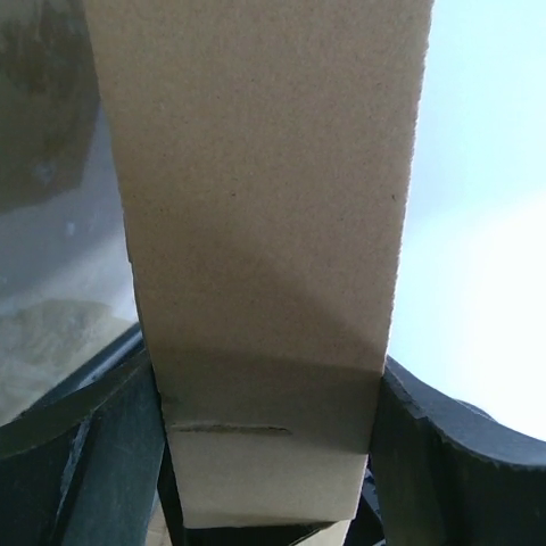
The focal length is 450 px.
Depth estimate for the paper box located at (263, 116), please.
=> I'd say 84 millimetres.
